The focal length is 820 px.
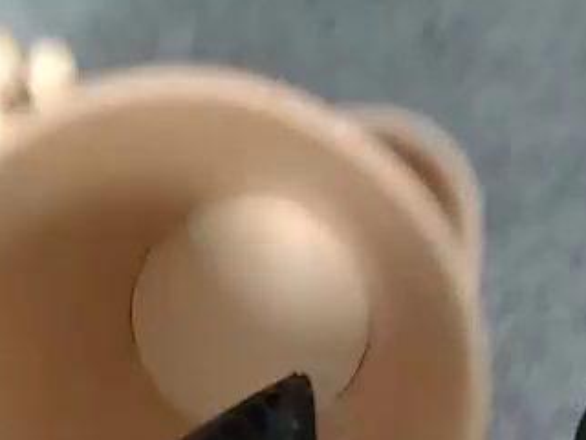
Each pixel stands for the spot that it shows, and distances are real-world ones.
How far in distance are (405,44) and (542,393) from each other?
13.5cm

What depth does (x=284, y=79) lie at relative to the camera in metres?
0.294

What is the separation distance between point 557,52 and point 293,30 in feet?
0.314

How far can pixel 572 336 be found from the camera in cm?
29.0

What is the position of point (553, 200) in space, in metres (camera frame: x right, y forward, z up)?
(0.095, 0.293, 0.007)

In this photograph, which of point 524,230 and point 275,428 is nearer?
point 275,428

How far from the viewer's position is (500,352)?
290mm

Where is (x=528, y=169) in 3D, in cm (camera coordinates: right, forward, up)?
(8.5, 29.3, 1.8)

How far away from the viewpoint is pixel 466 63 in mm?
296

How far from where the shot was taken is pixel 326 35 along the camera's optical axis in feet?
0.970

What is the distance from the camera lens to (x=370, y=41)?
0.971 feet

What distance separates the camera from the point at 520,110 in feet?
0.968

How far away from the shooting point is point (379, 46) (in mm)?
296

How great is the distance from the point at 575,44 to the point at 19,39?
0.193 m

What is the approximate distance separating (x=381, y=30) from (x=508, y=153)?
0.206 ft
